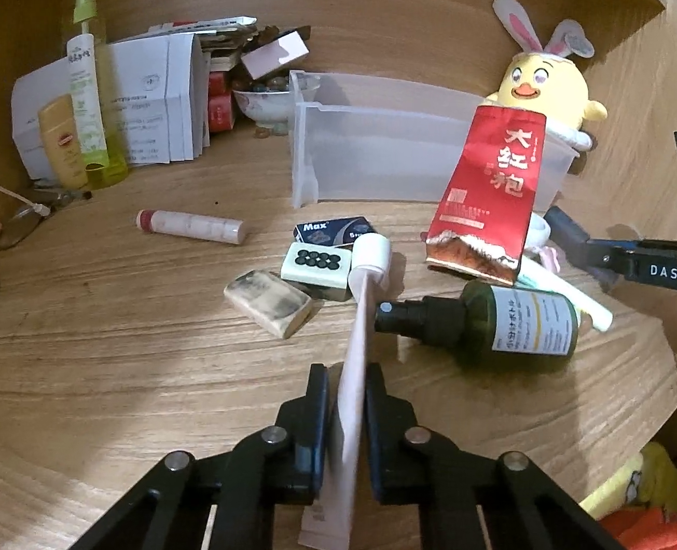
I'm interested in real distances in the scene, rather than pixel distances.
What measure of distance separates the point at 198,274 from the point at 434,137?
0.181 metres

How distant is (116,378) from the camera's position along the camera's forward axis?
0.392 ft

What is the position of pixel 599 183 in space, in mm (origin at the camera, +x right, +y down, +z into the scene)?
(407, -152, 362)

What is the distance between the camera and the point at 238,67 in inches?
11.82

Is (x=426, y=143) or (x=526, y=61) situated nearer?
(x=426, y=143)

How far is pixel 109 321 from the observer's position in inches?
5.60

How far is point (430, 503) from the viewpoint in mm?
52

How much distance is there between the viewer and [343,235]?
197 millimetres

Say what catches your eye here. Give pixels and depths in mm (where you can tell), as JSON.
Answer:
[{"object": "red foil pouch", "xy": [490, 191], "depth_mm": 170}, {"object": "pink tube", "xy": [359, 352], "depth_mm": 113}, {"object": "dark green spray bottle", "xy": [493, 324], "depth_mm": 114}, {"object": "dark blue box marked max", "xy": [334, 230], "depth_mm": 199}, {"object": "clear plastic bin", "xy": [399, 150]}]

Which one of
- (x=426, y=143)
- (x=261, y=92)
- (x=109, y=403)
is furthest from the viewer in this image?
(x=261, y=92)

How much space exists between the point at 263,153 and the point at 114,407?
10.48 inches

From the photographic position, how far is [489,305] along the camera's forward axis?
0.117 metres

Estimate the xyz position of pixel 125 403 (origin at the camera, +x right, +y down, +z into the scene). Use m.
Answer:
(-0.097, 0.056, 0.112)

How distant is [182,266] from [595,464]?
0.841 ft

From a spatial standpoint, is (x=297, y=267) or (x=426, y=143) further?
(x=426, y=143)

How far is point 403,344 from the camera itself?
149mm

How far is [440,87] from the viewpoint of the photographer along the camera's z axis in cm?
31.7

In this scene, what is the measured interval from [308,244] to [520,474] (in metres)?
0.147
